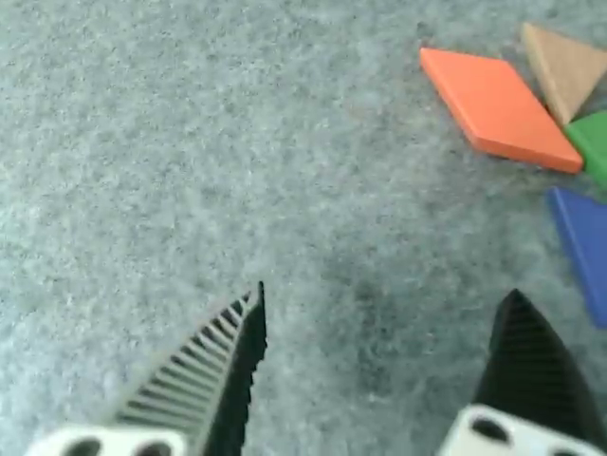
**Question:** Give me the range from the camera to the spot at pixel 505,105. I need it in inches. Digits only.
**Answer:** 6.8

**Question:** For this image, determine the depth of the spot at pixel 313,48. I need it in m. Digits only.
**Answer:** 0.201

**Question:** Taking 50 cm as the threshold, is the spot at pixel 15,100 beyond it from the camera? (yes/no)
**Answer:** No

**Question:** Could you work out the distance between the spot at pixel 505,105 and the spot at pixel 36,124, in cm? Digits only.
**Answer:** 21.5

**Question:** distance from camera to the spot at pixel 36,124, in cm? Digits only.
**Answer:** 21.3

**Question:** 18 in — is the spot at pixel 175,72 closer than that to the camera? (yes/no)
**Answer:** Yes

